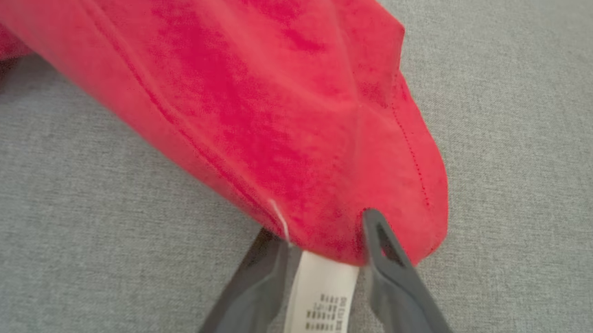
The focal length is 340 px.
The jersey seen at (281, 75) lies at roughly 13.8cm from the camera.
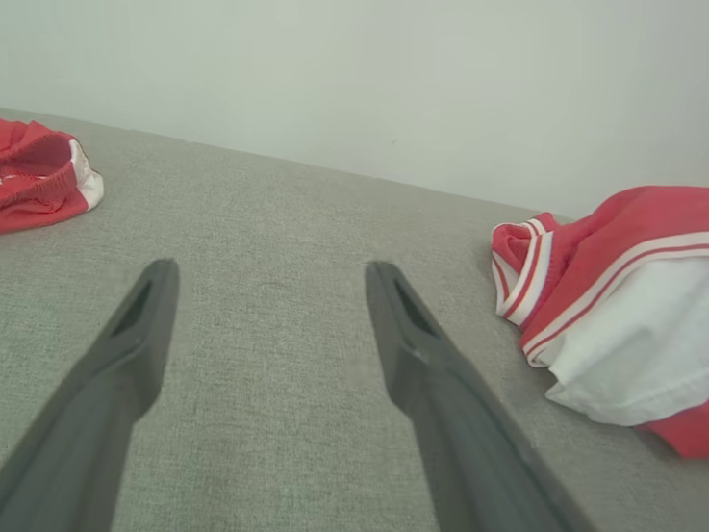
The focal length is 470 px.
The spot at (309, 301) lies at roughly 28.8cm from the camera.
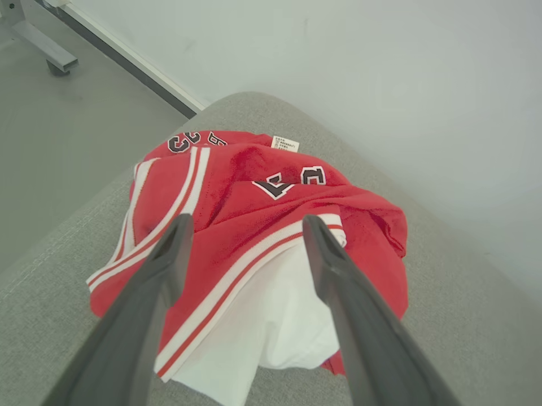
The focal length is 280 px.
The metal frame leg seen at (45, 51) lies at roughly 57.0cm from the camera.
